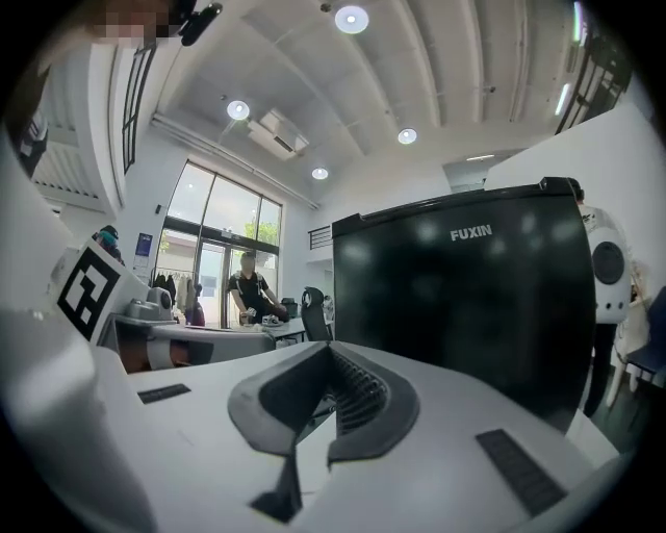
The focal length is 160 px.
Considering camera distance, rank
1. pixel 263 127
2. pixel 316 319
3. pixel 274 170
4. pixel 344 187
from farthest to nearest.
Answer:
1. pixel 344 187
2. pixel 274 170
3. pixel 263 127
4. pixel 316 319

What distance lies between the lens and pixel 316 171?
465.8 cm

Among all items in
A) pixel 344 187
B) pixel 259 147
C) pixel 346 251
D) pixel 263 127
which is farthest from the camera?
pixel 344 187

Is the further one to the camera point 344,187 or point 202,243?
point 344,187

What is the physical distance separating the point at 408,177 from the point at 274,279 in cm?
569.3

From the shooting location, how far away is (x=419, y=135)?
413.9 centimetres

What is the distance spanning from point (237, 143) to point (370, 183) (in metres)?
4.544

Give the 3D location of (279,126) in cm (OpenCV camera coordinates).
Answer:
(-132.4, -357.5, 314.9)

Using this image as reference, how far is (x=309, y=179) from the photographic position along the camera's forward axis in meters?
6.095

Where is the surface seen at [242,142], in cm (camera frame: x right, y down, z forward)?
(-268.3, -377.4, 369.4)

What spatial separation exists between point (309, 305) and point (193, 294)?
10.715 ft

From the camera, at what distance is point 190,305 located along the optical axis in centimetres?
267.5

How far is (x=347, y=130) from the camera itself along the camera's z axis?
4.068 m

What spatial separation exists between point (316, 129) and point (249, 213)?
3478 mm

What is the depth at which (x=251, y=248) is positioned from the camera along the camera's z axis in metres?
4.630

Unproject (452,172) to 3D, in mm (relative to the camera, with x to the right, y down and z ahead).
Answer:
(3897, -3014, 3887)

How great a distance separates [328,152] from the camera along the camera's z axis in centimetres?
495.4

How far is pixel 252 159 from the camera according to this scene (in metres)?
4.031

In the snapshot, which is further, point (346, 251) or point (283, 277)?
point (283, 277)

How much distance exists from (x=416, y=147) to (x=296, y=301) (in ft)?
22.661

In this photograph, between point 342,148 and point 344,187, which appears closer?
point 342,148

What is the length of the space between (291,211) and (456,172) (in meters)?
5.928

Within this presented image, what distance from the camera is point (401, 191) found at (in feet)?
15.060
